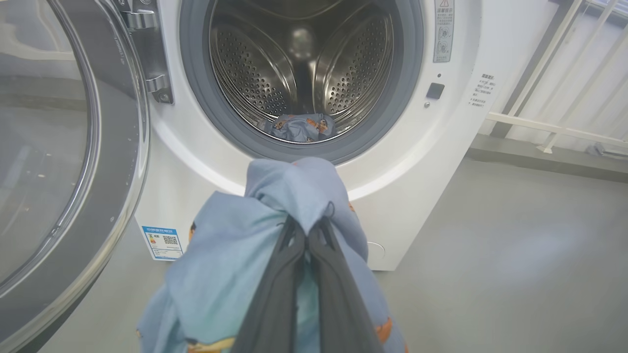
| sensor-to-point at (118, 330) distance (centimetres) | 44.1 |
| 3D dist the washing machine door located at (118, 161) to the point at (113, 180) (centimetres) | 1.7 |
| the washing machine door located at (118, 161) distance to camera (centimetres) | 20.7 |
